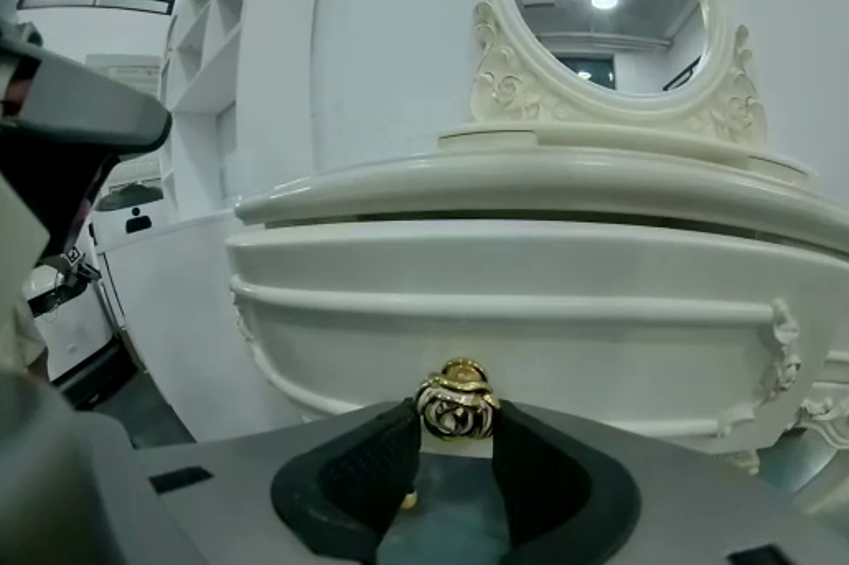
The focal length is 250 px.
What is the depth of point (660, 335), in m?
0.08
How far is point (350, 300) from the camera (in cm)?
10.1
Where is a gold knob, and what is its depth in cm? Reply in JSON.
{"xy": [457, 402], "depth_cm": 9.2}
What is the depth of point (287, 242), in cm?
10.2
